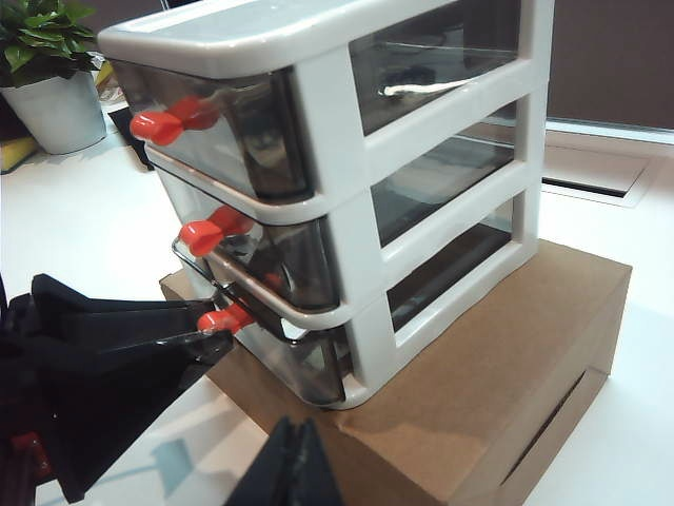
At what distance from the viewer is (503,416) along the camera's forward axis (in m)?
0.200

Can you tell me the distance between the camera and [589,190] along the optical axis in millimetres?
492

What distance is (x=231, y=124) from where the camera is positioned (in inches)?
5.87

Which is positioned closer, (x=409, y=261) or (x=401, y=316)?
(x=409, y=261)

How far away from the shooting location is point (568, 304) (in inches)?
9.65

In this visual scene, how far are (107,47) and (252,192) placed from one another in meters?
0.082

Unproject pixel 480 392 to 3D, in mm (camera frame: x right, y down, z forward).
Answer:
(60, 62, 211)

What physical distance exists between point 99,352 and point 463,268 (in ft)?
0.579

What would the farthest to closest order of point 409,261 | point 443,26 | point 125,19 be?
1. point 125,19
2. point 409,261
3. point 443,26

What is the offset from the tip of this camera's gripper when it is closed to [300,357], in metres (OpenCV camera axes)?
(-0.009, 0.008, 0.106)

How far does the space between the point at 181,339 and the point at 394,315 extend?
97 millimetres

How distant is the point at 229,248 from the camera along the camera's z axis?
0.697 feet

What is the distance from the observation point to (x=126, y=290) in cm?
48.8

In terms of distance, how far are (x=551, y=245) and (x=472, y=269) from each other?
63 mm

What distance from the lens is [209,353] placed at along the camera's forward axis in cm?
22.2

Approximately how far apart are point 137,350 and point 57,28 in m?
0.780

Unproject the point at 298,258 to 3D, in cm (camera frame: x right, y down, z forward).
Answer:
(-1.6, 0.3, 17.1)

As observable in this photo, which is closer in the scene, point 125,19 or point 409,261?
point 409,261

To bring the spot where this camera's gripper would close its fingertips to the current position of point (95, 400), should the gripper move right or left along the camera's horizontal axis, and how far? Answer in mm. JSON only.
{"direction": "left", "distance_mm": 93}

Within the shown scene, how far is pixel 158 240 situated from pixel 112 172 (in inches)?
11.16

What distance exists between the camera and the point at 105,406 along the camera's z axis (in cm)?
19.9

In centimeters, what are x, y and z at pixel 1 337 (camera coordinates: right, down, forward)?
(-14.4, 3.6, 20.2)

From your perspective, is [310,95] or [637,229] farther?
[637,229]

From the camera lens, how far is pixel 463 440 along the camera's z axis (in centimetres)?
19.4

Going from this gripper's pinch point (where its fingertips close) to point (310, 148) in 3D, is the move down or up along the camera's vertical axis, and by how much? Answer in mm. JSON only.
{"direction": "up", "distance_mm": 69}

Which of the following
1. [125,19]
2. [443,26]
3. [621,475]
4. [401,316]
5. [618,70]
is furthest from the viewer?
[125,19]

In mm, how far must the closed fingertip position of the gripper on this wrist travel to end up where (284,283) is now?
93
